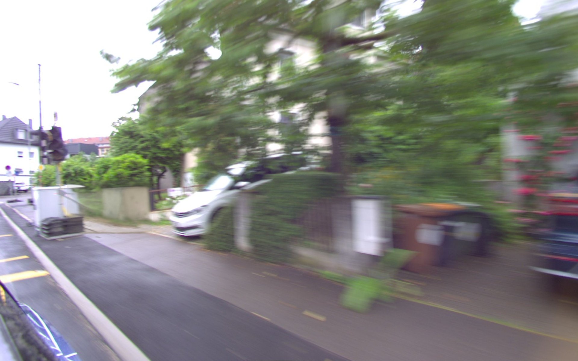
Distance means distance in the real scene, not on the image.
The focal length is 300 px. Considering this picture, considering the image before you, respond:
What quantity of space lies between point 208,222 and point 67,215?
4919mm

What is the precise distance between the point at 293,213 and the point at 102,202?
34.6ft

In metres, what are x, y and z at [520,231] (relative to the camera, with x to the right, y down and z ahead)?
(4.45, 0.95, 5.68)

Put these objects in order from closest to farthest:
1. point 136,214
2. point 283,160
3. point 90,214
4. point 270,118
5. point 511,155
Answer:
point 270,118 < point 283,160 < point 511,155 < point 136,214 < point 90,214

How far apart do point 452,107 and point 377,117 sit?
129cm

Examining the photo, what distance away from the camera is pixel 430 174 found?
7.05 meters

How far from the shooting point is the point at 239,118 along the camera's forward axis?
4.25 meters

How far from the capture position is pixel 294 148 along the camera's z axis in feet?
22.6

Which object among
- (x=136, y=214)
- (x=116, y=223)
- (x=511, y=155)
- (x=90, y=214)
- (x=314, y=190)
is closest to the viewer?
(x=314, y=190)

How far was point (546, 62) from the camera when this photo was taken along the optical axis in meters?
2.33

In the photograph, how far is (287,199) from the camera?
451 centimetres

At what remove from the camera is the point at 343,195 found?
4.52m

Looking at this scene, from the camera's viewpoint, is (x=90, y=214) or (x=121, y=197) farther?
(x=90, y=214)

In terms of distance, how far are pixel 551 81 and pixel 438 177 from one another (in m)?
2.97

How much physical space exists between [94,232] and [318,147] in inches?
285

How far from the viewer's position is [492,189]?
24.5 ft

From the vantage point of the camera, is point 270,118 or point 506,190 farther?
point 506,190

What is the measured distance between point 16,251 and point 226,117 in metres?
6.65

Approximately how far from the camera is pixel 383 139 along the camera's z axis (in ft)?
28.0

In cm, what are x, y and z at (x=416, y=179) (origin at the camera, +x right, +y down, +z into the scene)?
(295, 0, 673)

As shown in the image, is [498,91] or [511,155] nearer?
[498,91]

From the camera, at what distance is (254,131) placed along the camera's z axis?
4.94 metres

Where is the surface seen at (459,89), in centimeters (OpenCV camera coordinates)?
(174, -87, 299)
